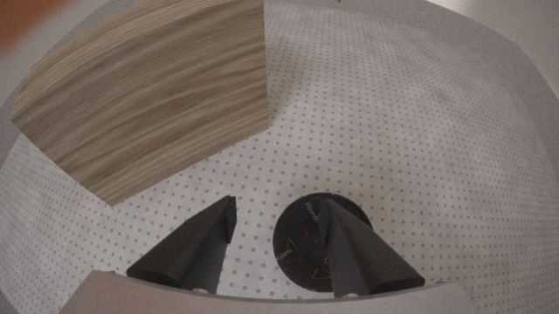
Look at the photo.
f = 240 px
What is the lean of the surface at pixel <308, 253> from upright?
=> around 90 degrees
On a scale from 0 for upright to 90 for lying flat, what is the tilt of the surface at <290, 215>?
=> around 21 degrees
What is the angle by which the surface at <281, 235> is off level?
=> around 67 degrees
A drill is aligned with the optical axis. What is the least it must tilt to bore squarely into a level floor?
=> around 32 degrees
